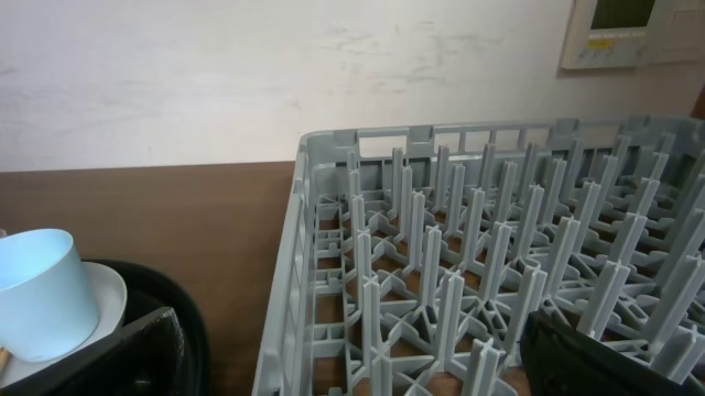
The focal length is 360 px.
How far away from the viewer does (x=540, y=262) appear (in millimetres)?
348

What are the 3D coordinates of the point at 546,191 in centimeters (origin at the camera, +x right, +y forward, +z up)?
(21.8, 39.2, 0.5)

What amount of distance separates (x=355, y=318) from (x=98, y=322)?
0.707ft

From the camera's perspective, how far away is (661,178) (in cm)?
46.7

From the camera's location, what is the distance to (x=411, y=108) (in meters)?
0.590

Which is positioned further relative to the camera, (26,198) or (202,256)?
(26,198)

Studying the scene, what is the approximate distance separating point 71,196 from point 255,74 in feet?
1.133

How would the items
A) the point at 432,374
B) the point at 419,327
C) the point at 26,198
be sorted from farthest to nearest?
the point at 26,198 > the point at 419,327 > the point at 432,374

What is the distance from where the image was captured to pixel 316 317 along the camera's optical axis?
0.310m

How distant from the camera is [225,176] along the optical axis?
59.1cm

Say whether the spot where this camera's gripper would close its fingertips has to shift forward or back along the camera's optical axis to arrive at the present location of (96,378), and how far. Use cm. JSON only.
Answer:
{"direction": "back", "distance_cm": 3.0}

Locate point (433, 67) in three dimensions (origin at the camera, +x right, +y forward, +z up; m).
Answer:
(0.132, 0.558, 0.203)

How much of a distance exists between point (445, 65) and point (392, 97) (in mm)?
94

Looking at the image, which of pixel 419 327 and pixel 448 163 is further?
pixel 448 163

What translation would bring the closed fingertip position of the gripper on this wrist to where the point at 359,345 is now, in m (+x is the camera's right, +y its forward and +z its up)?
(0.008, 0.177, -0.079)

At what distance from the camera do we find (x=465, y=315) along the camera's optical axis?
28.1 centimetres

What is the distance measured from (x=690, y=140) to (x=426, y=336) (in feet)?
1.455

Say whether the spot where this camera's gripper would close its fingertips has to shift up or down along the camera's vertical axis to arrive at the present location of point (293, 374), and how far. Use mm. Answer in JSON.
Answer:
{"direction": "down", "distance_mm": 65}

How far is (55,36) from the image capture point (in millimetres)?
537

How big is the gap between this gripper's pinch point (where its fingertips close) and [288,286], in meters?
0.127

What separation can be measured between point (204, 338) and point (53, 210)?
0.406 metres

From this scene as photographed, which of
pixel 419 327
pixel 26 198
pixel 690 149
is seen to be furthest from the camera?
pixel 26 198

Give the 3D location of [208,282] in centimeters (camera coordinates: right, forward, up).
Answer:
(-14.5, 36.9, -8.8)

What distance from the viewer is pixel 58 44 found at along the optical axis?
0.542m

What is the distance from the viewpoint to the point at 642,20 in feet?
1.723

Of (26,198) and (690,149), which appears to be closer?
(690,149)

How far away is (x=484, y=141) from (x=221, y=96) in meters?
0.425
